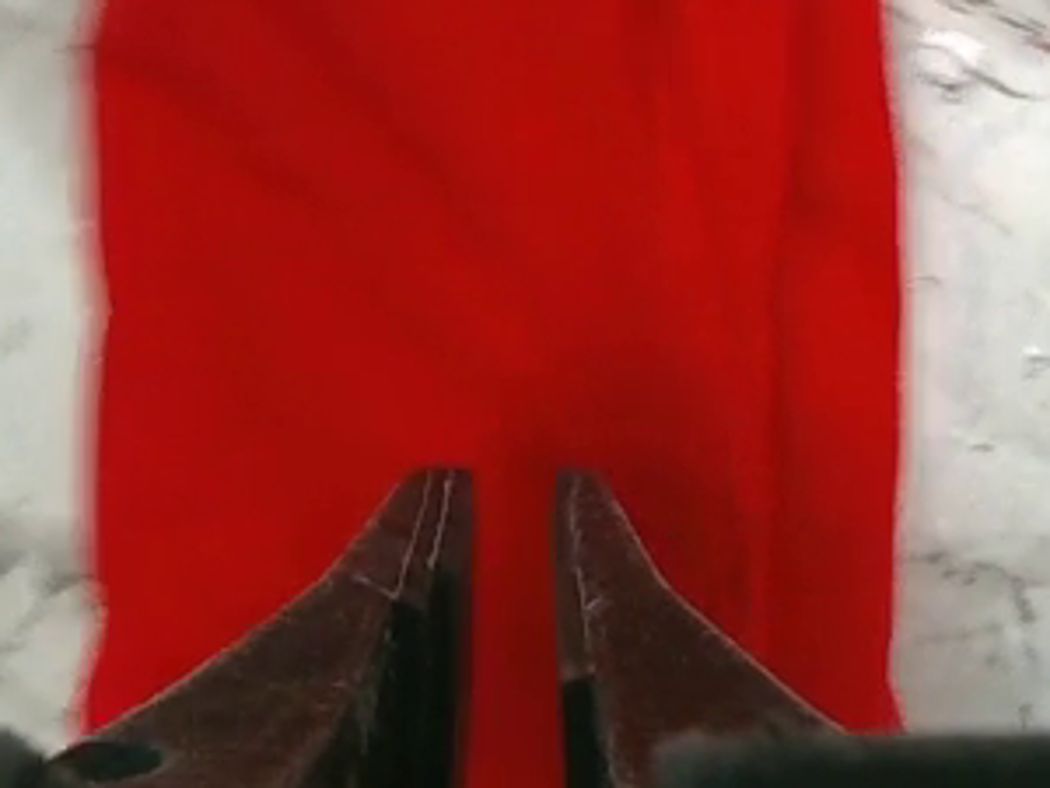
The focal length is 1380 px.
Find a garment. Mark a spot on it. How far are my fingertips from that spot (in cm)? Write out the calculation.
Where the fingertips would meet: pixel (513, 505), depth: about 14.9 cm
Garment: pixel (491, 113), depth: about 14.3 cm
Ahead = object depth - fingertip depth = 14.3 - 14.9 = -0.6 cm
Right of the fingertips: about -0.2 cm
Down from the fingertips: about -4.1 cm
Total distance = sqrt(ahead^2 + right^2 + down^2) = sqrt((-0.6)^2 + (-0.2)^2 + (-4.1)^2) = 4.1 cm
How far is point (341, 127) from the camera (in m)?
0.151
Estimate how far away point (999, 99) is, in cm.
15.9
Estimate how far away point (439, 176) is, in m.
0.148
